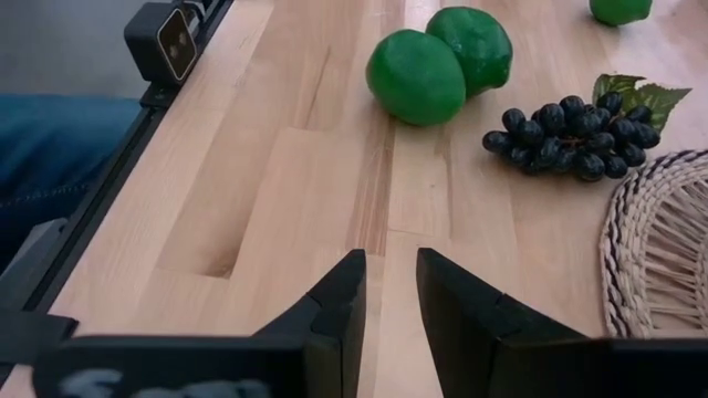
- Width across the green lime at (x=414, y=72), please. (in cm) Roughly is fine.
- ~8 cm
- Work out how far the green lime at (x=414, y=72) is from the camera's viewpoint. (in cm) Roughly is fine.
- ~26 cm
